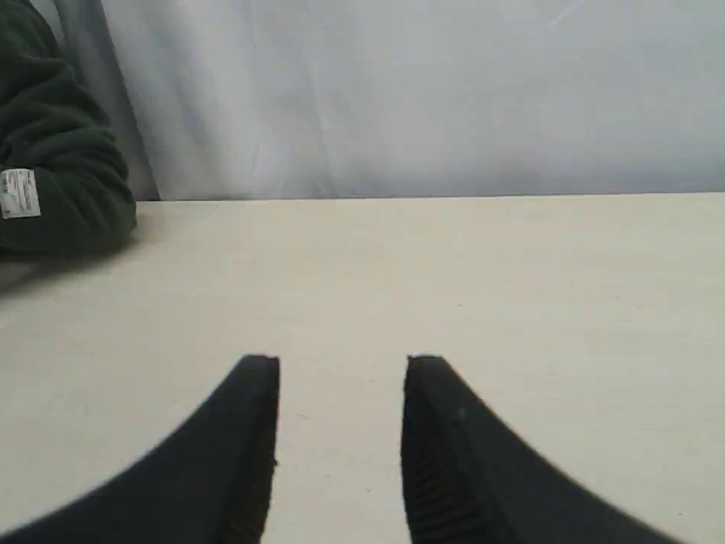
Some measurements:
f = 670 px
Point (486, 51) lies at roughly 68.7cm from the camera.
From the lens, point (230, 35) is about 80.5cm away.
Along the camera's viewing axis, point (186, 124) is 90.5cm out.
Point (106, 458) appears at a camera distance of 45.4cm.
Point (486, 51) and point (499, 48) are 1.3cm apart.
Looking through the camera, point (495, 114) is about 71.6cm away.
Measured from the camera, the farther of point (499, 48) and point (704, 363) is point (499, 48).
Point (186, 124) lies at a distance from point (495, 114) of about 42.4cm.
